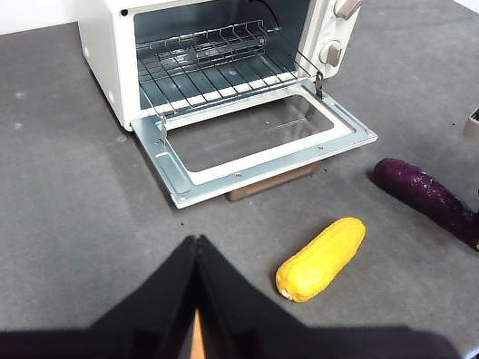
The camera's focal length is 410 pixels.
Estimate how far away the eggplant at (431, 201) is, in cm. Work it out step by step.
Real size ≈ 4.0 cm
Edges: (423, 213), (442, 185)
Size in pixels = √((442 - 423)² + (213 - 185)²) = 34 px
Distance = focal length · real size / size in pixels = 410 · 4.0 / 34 = 48.2 cm
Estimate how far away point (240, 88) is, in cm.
60.8
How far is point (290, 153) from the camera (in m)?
0.515
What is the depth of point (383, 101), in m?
0.676
